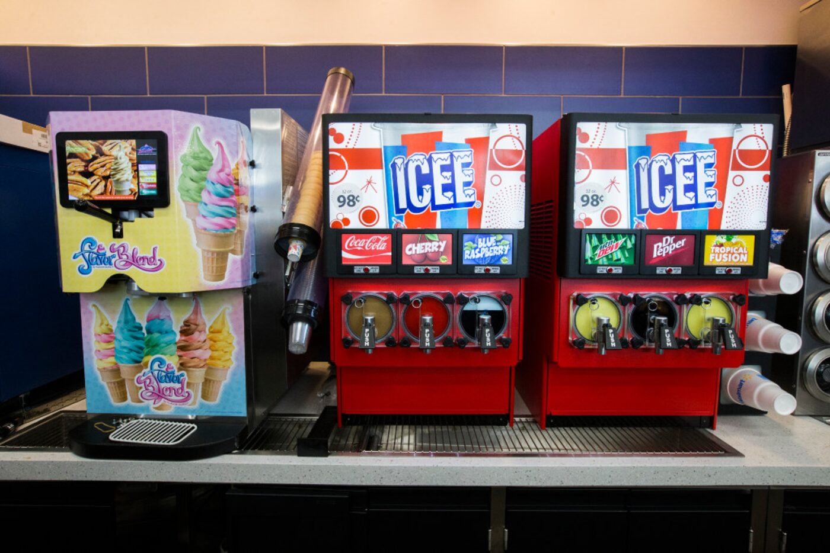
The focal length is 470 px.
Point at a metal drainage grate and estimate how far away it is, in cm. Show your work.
Location: (487, 440)
Edge pixels: (254, 436), (736, 453)
Apparent size = sqrt((736 - 254)^2 + (453 - 436)^2) = 482 px
Physical size: about 131.9 cm
Depth = focal length * physical size / apparent size = 470 * 131.9 / 482 = 128.6 cm
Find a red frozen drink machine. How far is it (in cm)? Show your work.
Location: (644, 262)
Edge pixels: (597, 414), (686, 115)
Apparent size = sqrt((686 - 597)^2 + (414 - 115)^2) = 312 px
Physical size: about 80.3 cm
Depth = focal length * physical size / apparent size = 470 * 80.3 / 312 = 121.0 cm
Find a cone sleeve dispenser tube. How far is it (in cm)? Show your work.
Location: (312, 176)
Edge pixels: (290, 261), (340, 67)
Apparent size = sqrt((340 - 290)^2 + (261 - 67)^2) = 200 px
Physical size: about 58.1 cm
Depth = focal length * physical size / apparent size = 470 * 58.1 / 200 = 136.5 cm
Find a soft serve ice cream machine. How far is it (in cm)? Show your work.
Location: (169, 279)
Edge pixels: (149, 113), (189, 456)
Apparent size = sqrt((189 - 149)^2 + (456 - 113)^2) = 345 px
Physical size: about 91.4 cm
Depth = focal length * physical size / apparent size = 470 * 91.4 / 345 = 124.5 cm
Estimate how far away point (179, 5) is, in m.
1.857
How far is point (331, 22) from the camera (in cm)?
185.9
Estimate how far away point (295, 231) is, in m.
1.245
